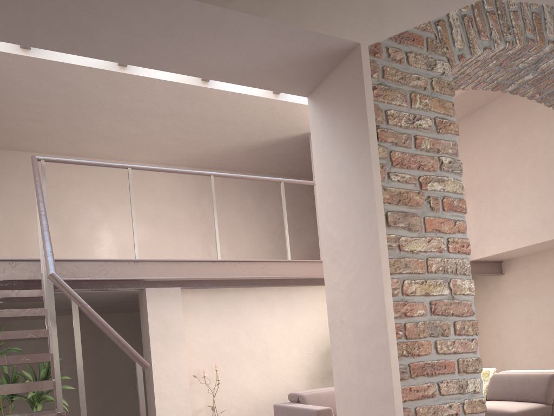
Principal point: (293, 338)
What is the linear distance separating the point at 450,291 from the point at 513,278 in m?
6.07

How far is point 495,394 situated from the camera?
18.6 feet

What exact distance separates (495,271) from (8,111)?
6.76m

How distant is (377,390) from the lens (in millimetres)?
1783

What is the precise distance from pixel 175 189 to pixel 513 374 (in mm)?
5602

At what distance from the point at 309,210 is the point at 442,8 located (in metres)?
7.03

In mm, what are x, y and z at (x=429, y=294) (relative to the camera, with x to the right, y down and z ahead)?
(501, -163, 1810)

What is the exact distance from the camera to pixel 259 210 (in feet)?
27.6

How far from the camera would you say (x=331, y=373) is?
6.75 metres

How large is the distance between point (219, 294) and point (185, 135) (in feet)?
7.95

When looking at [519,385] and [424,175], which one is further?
[519,385]

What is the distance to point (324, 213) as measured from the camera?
2.01 m

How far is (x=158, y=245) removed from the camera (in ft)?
24.9

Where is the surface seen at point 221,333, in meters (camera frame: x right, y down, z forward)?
(-0.89, -0.07, 6.05)

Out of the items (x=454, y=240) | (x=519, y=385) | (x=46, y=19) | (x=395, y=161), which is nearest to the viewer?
(x=46, y=19)

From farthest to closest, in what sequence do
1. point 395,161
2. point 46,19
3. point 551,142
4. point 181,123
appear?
point 181,123
point 551,142
point 395,161
point 46,19

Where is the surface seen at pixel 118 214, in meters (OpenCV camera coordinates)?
(-2.62, -1.87, 7.33)

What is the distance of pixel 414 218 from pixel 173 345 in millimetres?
4233

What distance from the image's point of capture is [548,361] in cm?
687

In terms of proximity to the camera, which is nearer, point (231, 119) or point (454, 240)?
point (454, 240)

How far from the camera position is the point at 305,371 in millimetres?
6562

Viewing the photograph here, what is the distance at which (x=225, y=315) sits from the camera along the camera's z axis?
6095 mm

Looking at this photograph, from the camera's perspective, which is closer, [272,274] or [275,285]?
[272,274]
